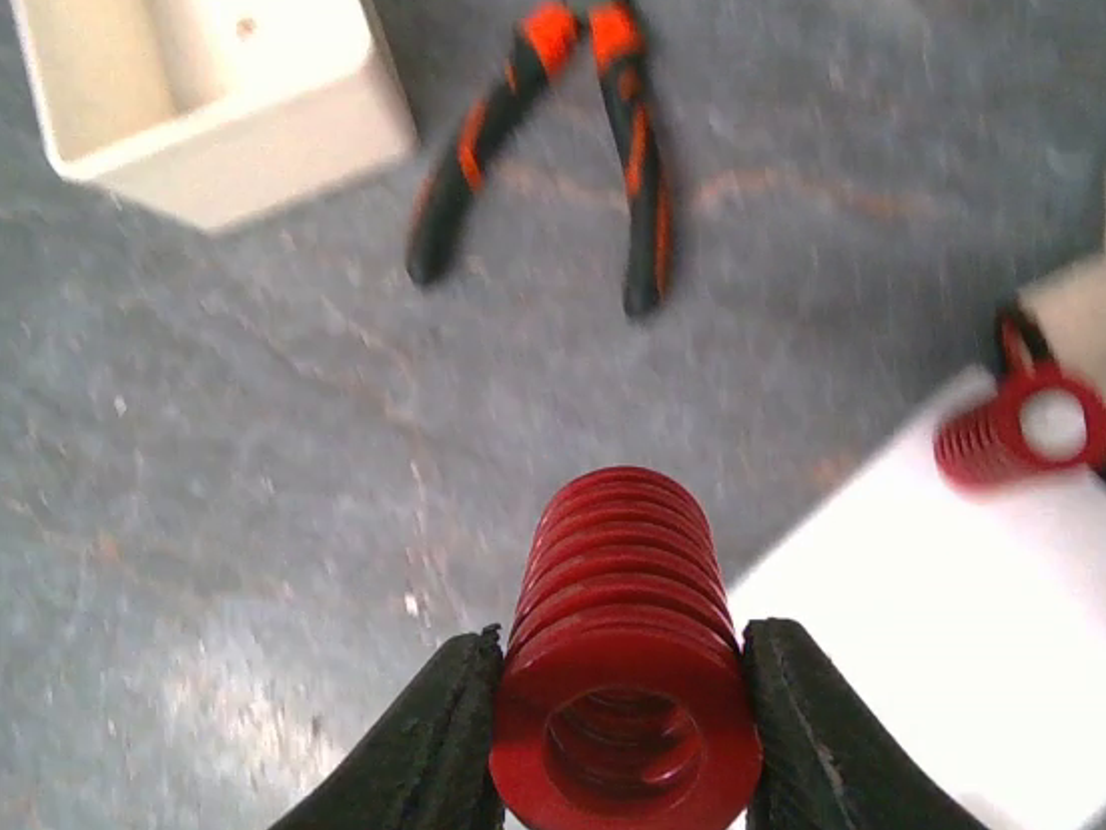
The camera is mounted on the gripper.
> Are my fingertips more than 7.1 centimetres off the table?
yes
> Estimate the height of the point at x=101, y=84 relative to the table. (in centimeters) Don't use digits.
four centimetres
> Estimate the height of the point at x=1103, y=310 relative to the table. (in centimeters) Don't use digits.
two centimetres
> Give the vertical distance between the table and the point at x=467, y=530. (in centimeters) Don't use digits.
zero centimetres
